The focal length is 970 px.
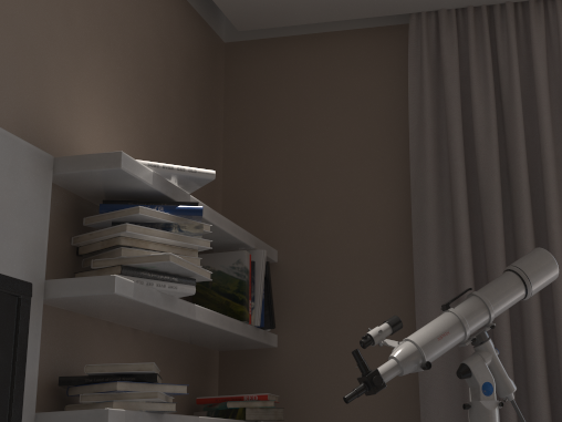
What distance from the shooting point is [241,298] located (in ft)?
11.4

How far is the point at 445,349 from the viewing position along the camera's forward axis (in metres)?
2.78

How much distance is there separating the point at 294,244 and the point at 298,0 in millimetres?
947

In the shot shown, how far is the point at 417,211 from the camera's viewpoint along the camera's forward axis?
144 inches

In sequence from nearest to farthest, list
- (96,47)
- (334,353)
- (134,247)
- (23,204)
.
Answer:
1. (23,204)
2. (134,247)
3. (96,47)
4. (334,353)

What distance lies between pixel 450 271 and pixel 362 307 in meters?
0.38

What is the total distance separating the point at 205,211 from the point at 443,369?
1.04 meters

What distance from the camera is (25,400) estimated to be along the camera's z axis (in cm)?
251

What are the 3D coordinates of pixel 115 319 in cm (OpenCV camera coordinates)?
(-47, 31, 300)

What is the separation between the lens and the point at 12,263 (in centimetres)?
250

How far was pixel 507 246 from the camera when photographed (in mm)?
3551

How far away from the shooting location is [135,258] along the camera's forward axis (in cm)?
276

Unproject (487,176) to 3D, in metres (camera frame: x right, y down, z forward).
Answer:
(0.76, -0.12, 3.56)

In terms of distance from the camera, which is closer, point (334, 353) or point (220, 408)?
point (220, 408)

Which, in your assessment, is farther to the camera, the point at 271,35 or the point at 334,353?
the point at 271,35

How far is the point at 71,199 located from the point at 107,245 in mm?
191

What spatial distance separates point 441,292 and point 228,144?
43.4 inches

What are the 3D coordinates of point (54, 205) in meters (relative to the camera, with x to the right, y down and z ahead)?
(-0.60, -0.02, 2.79)

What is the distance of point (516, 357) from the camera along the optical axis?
3433mm

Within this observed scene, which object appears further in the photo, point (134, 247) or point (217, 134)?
point (217, 134)

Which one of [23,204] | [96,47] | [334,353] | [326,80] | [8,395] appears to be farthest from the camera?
[326,80]

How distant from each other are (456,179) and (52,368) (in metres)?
1.59

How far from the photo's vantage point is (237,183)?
4.01 meters
